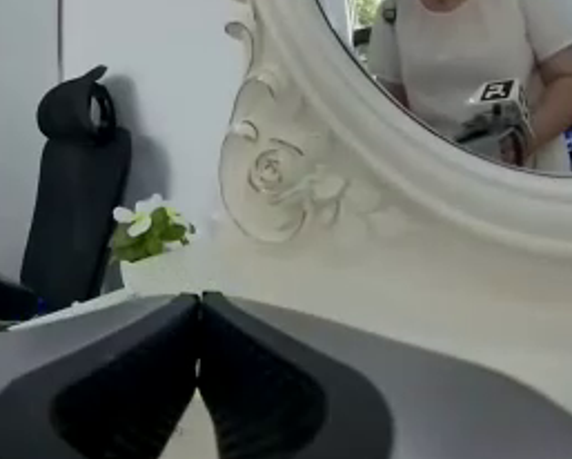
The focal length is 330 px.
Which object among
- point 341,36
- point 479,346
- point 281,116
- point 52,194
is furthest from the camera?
point 52,194

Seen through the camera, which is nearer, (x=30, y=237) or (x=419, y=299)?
(x=419, y=299)

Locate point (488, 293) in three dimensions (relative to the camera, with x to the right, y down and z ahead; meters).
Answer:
(0.163, 0.057, 0.271)

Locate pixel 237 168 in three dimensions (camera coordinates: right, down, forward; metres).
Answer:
(-0.054, -0.068, 0.373)

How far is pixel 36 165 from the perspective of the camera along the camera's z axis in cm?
88.1

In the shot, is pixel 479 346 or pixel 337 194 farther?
pixel 337 194

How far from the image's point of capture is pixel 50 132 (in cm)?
69.2

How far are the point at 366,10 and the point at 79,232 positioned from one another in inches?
25.03

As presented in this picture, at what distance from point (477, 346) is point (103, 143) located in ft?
2.13

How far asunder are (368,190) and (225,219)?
17.8 cm

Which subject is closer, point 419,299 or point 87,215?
point 419,299

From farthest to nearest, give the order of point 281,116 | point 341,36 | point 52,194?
1. point 52,194
2. point 281,116
3. point 341,36

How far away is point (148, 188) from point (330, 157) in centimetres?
47.9

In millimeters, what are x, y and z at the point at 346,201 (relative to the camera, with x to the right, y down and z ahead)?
(56, -25, 319)

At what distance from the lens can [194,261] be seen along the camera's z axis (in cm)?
38.8

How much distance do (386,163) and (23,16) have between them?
3.866 ft

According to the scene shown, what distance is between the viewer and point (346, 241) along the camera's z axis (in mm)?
330

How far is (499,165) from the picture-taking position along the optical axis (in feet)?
0.80

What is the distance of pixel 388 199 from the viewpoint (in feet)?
0.97

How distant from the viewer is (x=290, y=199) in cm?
34.2

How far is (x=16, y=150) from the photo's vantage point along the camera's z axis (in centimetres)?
81.8

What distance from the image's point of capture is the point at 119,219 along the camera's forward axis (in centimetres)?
37.1

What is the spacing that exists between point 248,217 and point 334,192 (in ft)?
0.36
